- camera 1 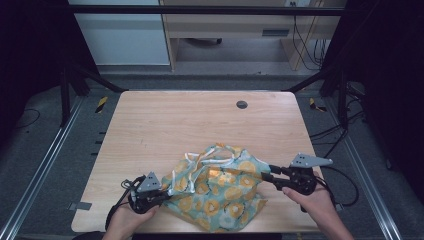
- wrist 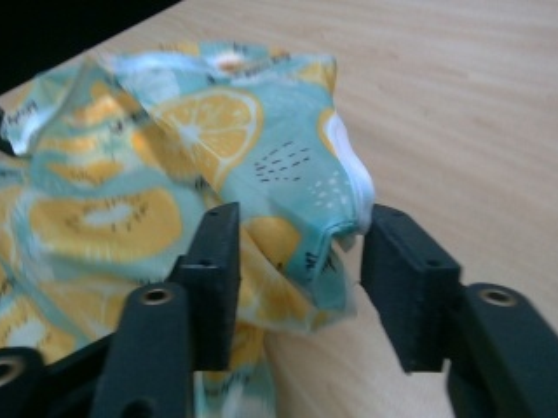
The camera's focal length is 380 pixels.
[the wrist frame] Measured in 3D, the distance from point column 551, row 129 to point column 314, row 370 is 237 mm.
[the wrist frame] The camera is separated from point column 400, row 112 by 317 mm.
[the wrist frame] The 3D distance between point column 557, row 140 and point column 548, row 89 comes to 62 mm.
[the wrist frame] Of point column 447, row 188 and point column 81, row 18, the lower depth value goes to point column 447, row 188.
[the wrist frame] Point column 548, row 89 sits 302 mm from the camera.
